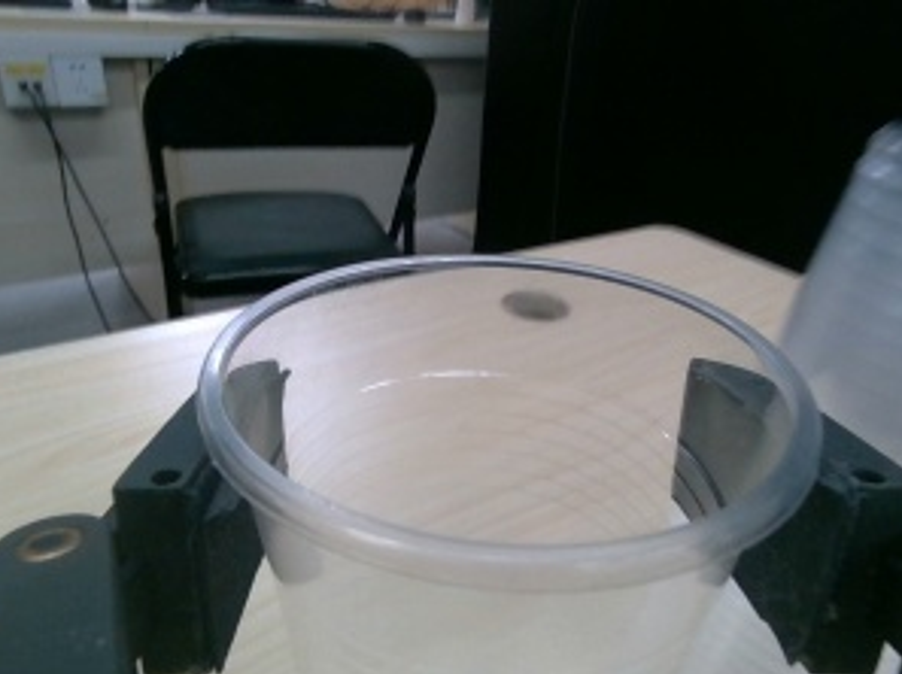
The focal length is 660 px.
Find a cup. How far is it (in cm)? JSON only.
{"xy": [499, 569], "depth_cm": 5.7}
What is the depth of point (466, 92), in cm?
167.9
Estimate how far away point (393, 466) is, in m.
0.145
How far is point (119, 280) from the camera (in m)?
1.387
